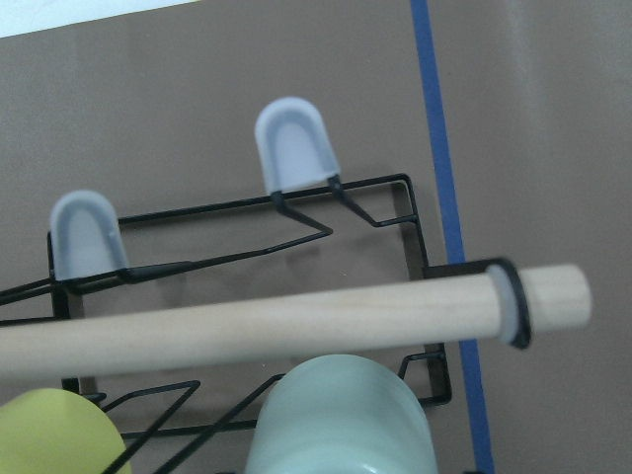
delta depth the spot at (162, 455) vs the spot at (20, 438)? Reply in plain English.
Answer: Along the optical axis, the spot at (162, 455) lies beyond the spot at (20, 438) by 11.5 centimetres.
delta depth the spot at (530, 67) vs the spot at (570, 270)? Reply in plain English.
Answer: Along the optical axis, the spot at (530, 67) lies beyond the spot at (570, 270) by 17.8 centimetres.
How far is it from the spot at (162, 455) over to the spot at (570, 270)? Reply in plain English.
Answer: The Euclidean distance from the spot at (162, 455) to the spot at (570, 270) measures 26.6 centimetres.
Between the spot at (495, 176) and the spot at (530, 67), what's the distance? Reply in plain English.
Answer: The spot at (530, 67) lies at a distance from the spot at (495, 176) of about 7.0 centimetres.
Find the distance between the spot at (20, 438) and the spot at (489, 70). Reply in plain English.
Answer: The distance from the spot at (20, 438) to the spot at (489, 70) is 29.8 centimetres.
